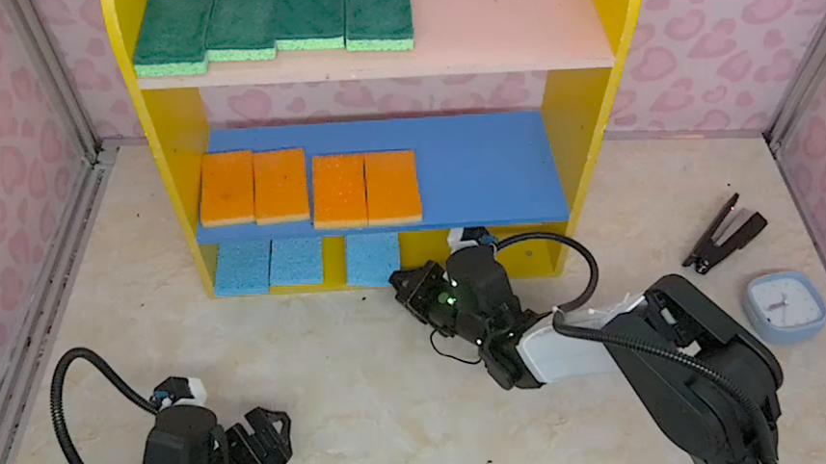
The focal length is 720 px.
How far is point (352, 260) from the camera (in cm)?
99.9
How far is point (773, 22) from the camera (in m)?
1.097
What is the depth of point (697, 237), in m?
1.092
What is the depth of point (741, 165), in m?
1.208
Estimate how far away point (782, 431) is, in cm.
90.8
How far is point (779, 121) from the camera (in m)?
1.229
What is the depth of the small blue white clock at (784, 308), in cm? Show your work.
Opposite edges: (784, 271), (784, 344)
Physical size: about 9.9 cm
Size in pixels = 344 - 271 = 73 px
Depth = focal length * physical size / size in pixels = 720 * 9.9 / 73 = 97.6 cm
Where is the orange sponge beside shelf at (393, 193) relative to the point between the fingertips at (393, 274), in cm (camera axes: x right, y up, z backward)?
0.0, 11.4, 5.1
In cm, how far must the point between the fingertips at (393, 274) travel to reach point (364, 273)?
4.1
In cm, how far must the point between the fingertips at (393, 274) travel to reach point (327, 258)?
11.1
